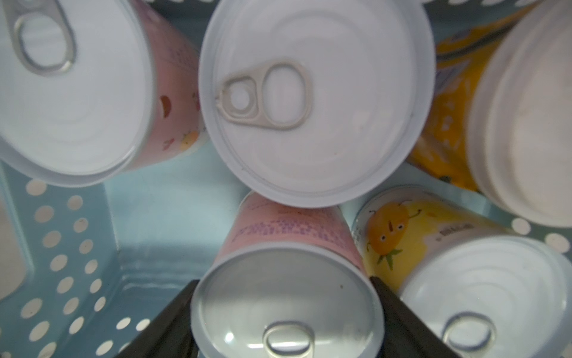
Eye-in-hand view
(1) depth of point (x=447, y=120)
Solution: ~2.8 inches
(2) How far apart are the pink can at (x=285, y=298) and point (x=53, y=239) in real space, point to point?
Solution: ~5.5 inches
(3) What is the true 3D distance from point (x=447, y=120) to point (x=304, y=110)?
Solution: ~2.0 inches
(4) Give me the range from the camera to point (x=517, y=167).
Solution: ~2.2 inches
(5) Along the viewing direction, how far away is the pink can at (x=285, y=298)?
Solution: ~2.8 inches
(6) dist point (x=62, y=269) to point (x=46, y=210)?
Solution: ~1.4 inches
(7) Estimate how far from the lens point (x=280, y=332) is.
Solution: ~2.9 inches
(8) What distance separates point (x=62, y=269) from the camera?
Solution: ~4.7 inches
